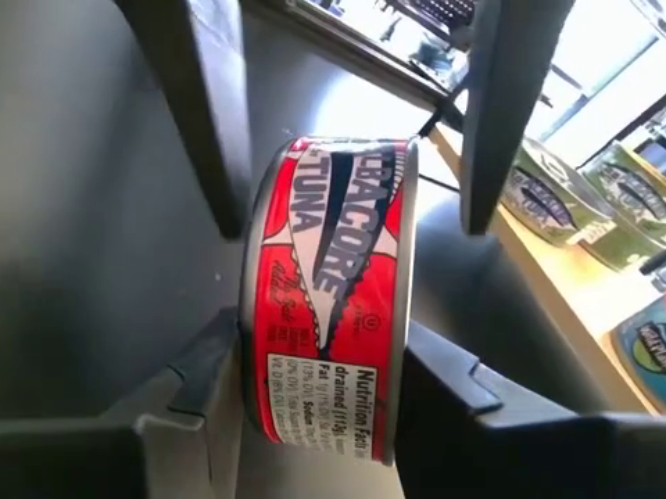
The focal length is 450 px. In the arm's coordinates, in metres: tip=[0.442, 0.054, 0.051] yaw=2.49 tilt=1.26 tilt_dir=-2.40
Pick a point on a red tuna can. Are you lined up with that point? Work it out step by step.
Red tuna can: pixel (332, 300)
Spot straight below the gripper: (315, 327)
Error right in the image ≈ -0.010 m, ignoring height (the point only appears right of the landing spot because of the viewpoint)
Error up in the image ≈ -0.013 m, ignoring height (the point only appears above the landing spot because of the viewpoint)
Image right, in the arm's axes = (cos(yaw), sin(yaw)) = (cos(2.49), sin(2.49)) = (-0.795, 0.606)
Image up, in the arm's axes = (-sin(yaw), cos(yaw)) = (-0.606, -0.795)
Move = error right × image right + error up × image up = -0.010 × (-0.795, 0.606) + (-0.013) × (-0.606, -0.795) = (0.016, 0.004) m
New position = tip + move = (0.442, 0.054) + (0.016, 0.004) = (0.458, 0.058) m
Distance to move = √(0.016² + 0.004²) = 0.016 m
Lined up (within 0.02 m)? 0.016 < 0.02, so yes
